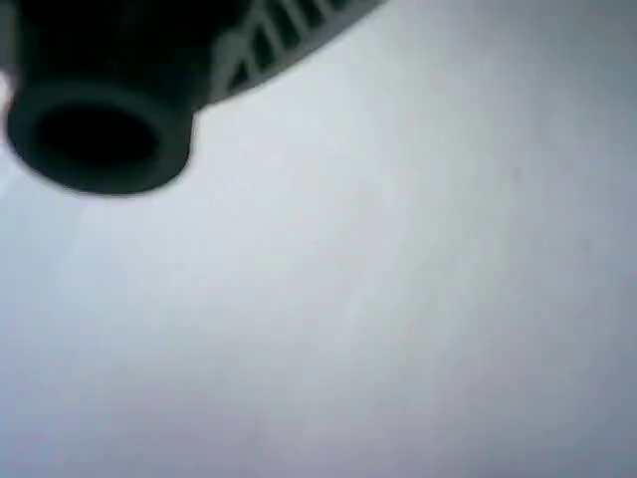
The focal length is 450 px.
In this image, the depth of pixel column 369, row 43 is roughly 19.8 cm.
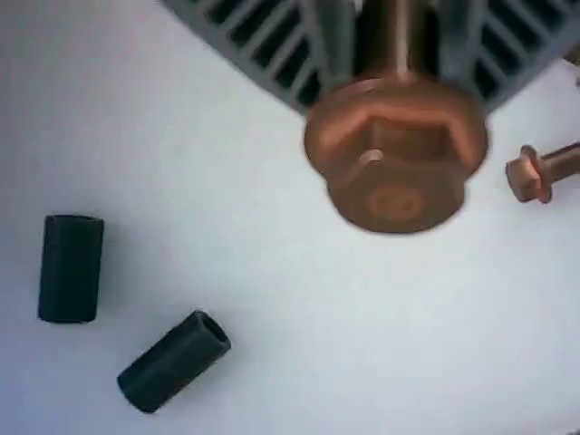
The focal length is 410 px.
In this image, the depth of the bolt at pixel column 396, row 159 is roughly 6.8 cm.
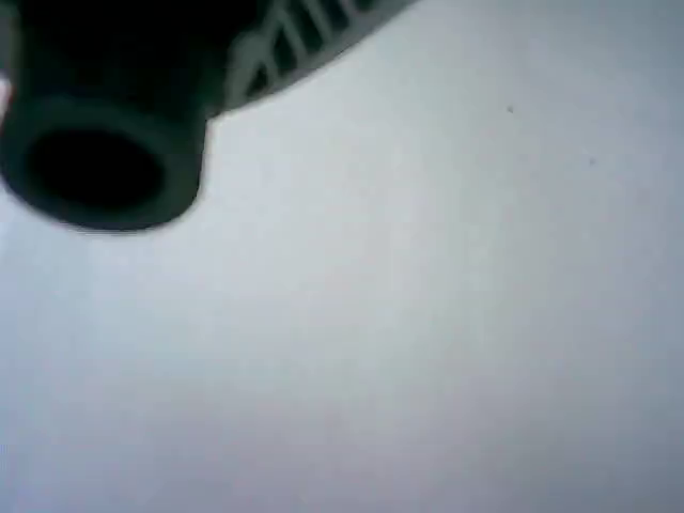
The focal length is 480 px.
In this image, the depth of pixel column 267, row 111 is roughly 19.8 cm.
